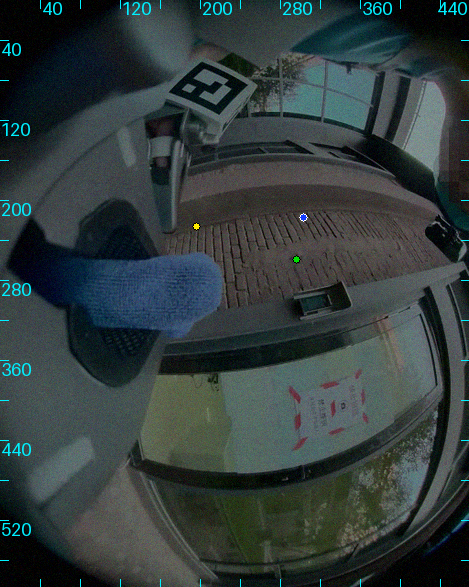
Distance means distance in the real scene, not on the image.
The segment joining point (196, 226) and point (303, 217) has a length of 91.9cm.
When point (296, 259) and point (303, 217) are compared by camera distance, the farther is point (303, 217).
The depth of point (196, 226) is 109.7cm.
